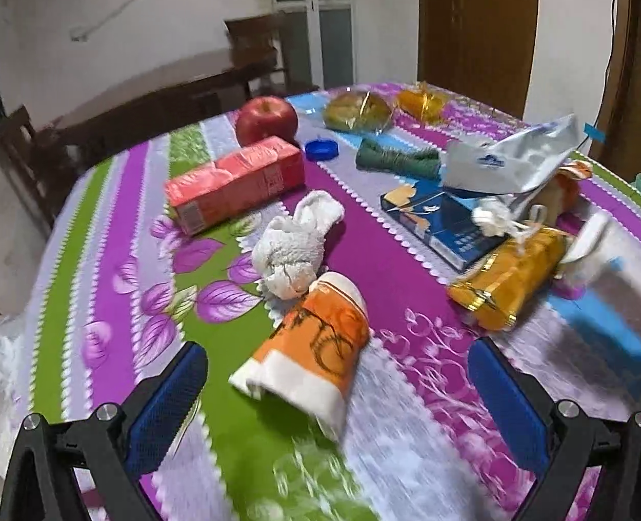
Q: Camera-to-apple @ (267, 121) range, in cm?
A: About 34.6 centimetres
Q: Camera-to-orange paper cup @ (311, 349) range, in cm?
A: About 14.5 centimetres
Q: Camera-to-crumpled white tissue @ (295, 247) range, in cm?
A: About 19.9 centimetres
Q: Camera-to-flowered tablecloth @ (387, 457) range, in cm?
A: About 13.2 centimetres
Q: Camera-to-spot at pixel (328, 25) range, in cm?
A: About 206.0 centimetres
